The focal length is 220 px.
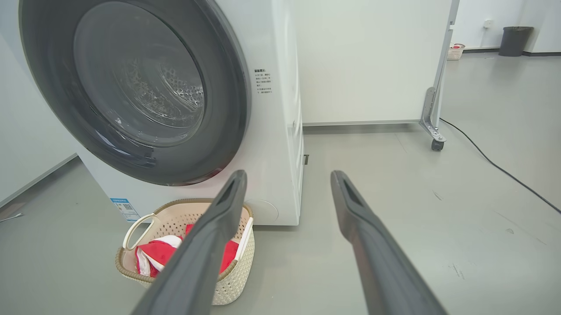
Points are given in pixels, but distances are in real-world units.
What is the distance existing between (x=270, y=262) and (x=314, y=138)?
0.72 m

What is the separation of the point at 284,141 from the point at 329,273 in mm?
336

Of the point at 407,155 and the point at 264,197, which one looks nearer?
the point at 264,197

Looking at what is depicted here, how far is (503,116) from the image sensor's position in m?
1.05

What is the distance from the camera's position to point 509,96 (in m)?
1.26

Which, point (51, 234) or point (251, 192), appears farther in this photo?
point (51, 234)

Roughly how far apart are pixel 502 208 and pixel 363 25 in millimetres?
774

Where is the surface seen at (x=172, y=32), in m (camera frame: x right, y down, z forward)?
(-0.180, -0.242, 0.352)

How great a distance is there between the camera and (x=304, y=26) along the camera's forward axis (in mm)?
826

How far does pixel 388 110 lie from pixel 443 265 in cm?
70.3

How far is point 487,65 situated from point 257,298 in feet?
9.25

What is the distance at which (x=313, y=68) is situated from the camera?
2.994ft

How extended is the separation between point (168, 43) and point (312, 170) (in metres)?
0.64

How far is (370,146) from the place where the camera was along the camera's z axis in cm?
97.5

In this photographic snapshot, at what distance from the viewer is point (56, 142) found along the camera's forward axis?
3.465 ft

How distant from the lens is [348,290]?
0.48 meters

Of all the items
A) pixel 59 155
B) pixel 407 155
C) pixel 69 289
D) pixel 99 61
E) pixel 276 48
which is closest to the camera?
pixel 276 48

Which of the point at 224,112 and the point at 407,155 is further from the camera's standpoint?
the point at 407,155

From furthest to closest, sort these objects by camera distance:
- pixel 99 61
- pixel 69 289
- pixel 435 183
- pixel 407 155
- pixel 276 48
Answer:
pixel 407 155
pixel 435 183
pixel 69 289
pixel 99 61
pixel 276 48

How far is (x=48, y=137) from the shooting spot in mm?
1018

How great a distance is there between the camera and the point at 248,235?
463 mm

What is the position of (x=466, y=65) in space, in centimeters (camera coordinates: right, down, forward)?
(181.2, -107.1, 198.3)

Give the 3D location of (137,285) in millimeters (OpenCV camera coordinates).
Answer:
(-369, 288, 544)
